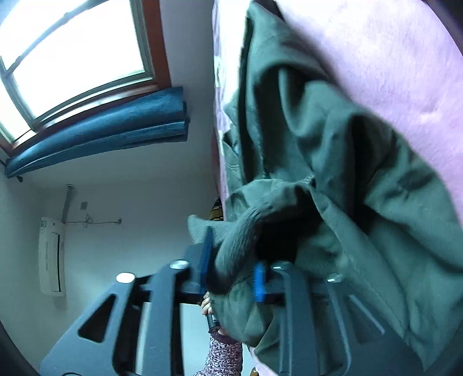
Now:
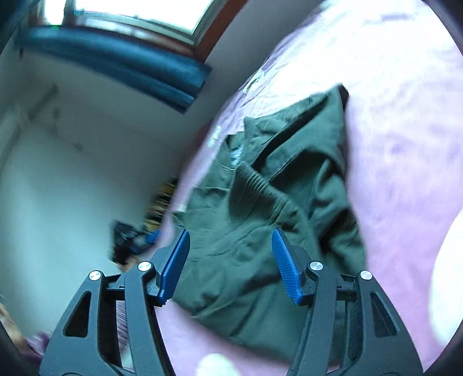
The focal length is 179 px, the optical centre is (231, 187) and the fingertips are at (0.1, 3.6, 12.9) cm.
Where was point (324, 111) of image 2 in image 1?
[254, 32]
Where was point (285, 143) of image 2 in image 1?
[246, 98]
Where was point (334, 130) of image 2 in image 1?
[266, 34]
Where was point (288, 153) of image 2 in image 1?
[250, 107]
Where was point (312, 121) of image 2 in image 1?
[250, 52]
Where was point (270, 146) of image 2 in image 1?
[241, 114]
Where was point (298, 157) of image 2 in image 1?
[257, 102]
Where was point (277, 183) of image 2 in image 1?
[269, 153]
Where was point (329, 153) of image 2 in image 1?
[275, 60]
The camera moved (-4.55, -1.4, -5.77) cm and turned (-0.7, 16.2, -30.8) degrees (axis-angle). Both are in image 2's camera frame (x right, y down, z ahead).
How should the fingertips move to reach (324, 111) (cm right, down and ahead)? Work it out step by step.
In image 1: (254, 32)
Lens distortion: too large to triangulate
Depth ~ 15.8 cm
Right of the camera ~ 9.8 cm
Down from the camera ~ -8.1 cm
Offset = (right, down, depth) - fingertips = (9.8, -8.1, 15.8) - (0.1, 3.6, 12.9) = (9.7, -11.7, 2.9) cm
Between the fingers? no
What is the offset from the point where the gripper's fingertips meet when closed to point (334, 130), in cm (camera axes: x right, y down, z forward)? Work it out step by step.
In image 1: (266, 34)
Lens distortion: too large to triangulate
Depth ~ 13.5 cm
Right of the camera ~ 9.2 cm
Down from the camera ~ -5.1 cm
Offset = (right, down, depth) - fingertips = (9.2, -5.1, 13.5) - (0.1, 3.6, 12.9) = (9.1, -8.7, 0.6) cm
Between the fingers? no
